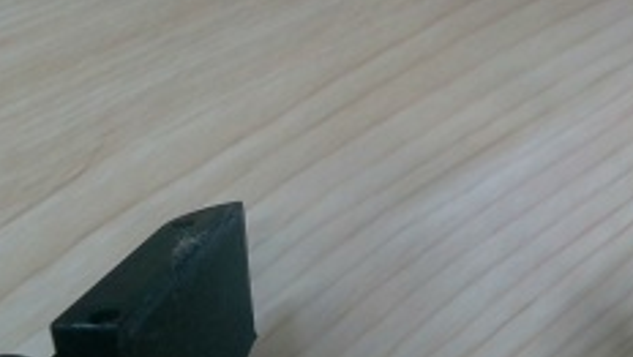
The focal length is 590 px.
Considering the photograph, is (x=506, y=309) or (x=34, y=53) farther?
(x=34, y=53)

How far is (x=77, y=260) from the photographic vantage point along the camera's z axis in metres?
0.120

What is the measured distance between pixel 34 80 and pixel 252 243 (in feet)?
0.221

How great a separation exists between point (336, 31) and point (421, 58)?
22 mm

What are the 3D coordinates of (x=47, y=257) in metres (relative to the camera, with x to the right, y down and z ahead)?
(-0.050, 0.015, 0.121)

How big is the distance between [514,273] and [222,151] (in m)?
0.066

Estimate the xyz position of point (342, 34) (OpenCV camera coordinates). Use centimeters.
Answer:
(0.7, -3.5, 14.7)

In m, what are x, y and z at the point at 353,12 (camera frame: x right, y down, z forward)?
(0.010, -0.041, 0.151)

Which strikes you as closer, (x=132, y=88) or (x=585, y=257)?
(x=585, y=257)

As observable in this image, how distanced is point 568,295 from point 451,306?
0.022 meters

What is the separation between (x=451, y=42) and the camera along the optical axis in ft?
0.466

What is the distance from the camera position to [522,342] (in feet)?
0.329

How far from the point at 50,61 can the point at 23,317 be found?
0.208 ft

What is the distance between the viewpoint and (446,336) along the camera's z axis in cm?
10.3

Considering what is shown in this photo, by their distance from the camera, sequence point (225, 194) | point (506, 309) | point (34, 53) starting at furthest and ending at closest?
point (34, 53), point (225, 194), point (506, 309)

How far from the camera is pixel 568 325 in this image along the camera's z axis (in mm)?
101

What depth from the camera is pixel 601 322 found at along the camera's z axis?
100mm

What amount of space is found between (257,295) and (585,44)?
0.097 m

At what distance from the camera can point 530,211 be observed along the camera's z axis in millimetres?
115

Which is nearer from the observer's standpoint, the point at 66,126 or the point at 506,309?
the point at 506,309

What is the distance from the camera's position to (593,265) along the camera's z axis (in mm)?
106

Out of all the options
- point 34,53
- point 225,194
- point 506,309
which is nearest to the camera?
point 506,309

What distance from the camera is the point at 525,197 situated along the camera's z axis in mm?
116
